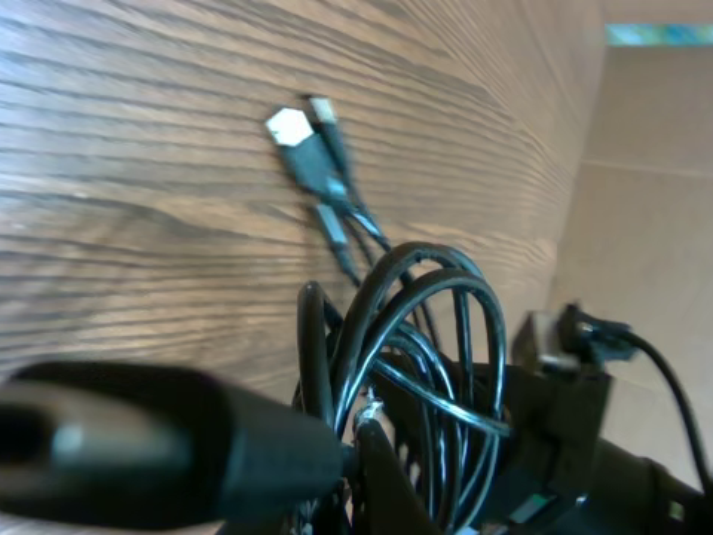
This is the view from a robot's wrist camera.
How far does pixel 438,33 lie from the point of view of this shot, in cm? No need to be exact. around 32 cm
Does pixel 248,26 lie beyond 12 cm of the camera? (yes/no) yes
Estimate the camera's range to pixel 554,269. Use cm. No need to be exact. around 93 cm
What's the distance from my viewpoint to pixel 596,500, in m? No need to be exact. around 0.20 m
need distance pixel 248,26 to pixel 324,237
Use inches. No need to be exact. around 4 in
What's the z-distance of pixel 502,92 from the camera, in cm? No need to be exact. around 45 cm
